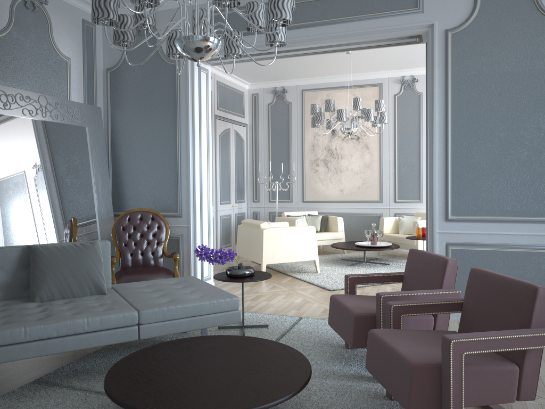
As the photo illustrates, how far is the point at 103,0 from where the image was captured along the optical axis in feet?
6.98

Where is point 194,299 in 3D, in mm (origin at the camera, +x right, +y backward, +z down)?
(-457, -2768, 602)

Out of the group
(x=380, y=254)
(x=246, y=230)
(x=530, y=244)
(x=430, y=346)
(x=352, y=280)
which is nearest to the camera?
(x=430, y=346)

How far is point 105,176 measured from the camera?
14.6 ft

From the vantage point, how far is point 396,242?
635 cm

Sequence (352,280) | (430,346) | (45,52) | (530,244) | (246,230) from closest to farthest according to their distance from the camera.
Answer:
(430,346) → (352,280) → (530,244) → (45,52) → (246,230)

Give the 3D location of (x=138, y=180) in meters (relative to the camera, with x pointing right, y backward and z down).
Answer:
(-1.28, -4.51, -0.15)

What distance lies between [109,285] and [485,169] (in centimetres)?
277

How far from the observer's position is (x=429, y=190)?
11.9 feet

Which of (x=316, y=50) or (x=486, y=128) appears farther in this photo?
(x=316, y=50)

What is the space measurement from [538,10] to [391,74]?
12.8 feet

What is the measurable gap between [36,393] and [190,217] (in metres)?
2.18

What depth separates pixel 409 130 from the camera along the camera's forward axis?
23.5ft

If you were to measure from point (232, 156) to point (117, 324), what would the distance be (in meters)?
5.20

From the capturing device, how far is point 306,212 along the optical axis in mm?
7288

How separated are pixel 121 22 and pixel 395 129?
5.45 metres

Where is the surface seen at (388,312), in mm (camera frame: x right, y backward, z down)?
(548, -2224, 549)

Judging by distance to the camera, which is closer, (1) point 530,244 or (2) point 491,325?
(2) point 491,325

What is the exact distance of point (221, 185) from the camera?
7055mm

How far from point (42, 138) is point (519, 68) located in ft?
12.1

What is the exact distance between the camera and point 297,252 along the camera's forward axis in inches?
210

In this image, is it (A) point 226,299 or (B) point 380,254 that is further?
(B) point 380,254

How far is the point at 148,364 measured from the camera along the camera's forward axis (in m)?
2.09
